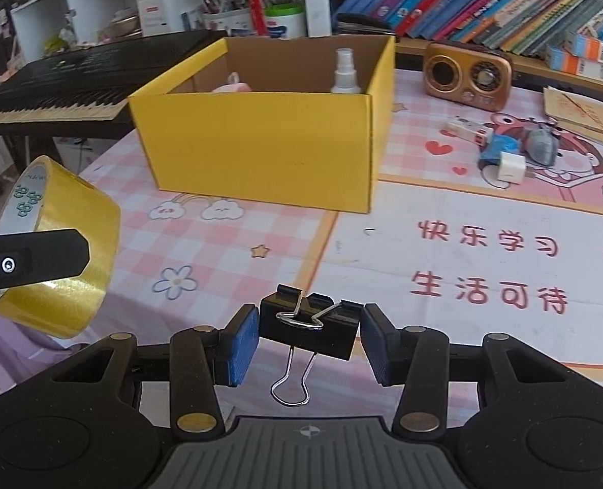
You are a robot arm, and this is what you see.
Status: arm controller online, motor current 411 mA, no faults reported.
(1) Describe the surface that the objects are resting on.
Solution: The objects rest on a table covered with a pink and white printed mat with cartoon designs and Chinese characters.
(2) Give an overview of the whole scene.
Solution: A gripper with blue pads holds a black binder clip above a table with a pink and white printed cover. A yellow box, a small retro-style radio and a few small items are on the table, and a roll of yellow tape is at the left. Behind them are a piano-style keyboard and a row of books.
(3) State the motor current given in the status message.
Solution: 411 mA
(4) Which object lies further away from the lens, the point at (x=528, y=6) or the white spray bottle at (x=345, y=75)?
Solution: the point at (x=528, y=6)
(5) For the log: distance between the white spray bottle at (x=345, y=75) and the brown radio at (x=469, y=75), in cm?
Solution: approximately 23.7 cm
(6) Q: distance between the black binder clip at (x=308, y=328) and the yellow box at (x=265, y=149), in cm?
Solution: approximately 23.4 cm
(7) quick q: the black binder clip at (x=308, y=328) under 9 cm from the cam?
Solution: no
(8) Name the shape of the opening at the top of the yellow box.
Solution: Rectangular
